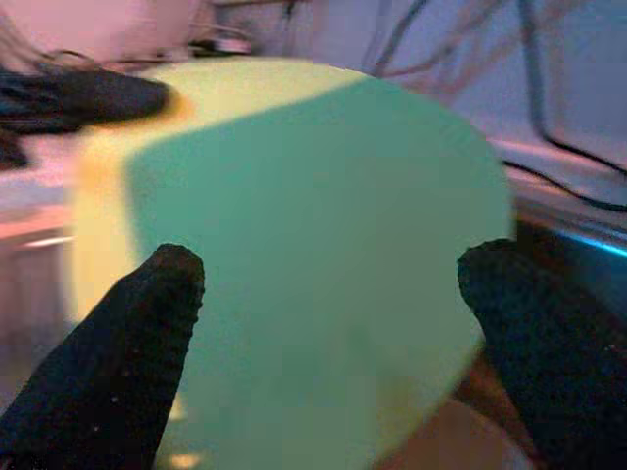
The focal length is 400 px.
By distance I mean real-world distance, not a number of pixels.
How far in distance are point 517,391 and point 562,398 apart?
1.3cm

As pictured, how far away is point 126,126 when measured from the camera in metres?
0.23

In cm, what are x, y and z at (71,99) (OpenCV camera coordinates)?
(-13.0, -6.9, 20.9)

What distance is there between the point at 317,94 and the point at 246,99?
47mm

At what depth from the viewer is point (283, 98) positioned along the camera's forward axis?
0.26 meters

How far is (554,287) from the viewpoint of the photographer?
0.07m

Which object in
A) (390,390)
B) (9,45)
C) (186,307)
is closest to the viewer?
(186,307)

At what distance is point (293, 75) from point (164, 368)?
0.23 meters

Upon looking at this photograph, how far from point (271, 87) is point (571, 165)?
1.038ft

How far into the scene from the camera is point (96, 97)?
8.48 inches

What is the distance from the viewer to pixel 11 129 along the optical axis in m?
0.20

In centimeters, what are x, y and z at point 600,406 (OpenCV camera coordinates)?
(4.4, 2.8, 6.0)

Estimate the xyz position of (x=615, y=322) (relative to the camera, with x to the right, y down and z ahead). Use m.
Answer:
(0.051, 0.016, 0.066)

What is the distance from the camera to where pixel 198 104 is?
9.73 inches

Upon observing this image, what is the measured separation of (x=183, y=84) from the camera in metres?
0.25

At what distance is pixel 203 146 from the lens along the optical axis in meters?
0.24

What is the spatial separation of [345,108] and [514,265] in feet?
0.64

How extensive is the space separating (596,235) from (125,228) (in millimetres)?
362

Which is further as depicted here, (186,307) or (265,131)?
(265,131)

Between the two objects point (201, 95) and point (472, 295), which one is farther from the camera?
point (201, 95)

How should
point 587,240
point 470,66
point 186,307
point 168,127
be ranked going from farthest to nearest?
point 470,66 → point 587,240 → point 168,127 → point 186,307

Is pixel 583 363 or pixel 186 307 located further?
pixel 186 307

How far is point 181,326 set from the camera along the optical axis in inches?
3.33
